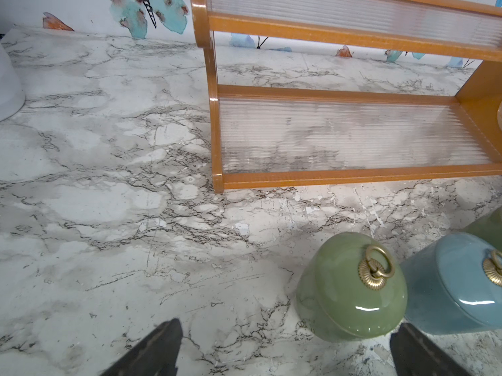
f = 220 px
> if the hand moves 23 centimeters straight ahead, does it still fall short of the bottom tier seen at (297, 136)
Answer yes or no.
Yes
> Estimate how far the green jar seen at (351, 290) sits to the left or right of the gripper tips.
4.7 centimeters to the right or so.
> In 3D, how far are the fingertips from the blue jar seen at (462, 281)?
The blue jar seen at (462, 281) is 16.4 centimeters away.
> wrist camera: gripper needs up or down to point at the bottom tier?
It's up.
> What distance separates the green jar seen at (351, 290) from the camera?
Depth: 15.7 centimeters.
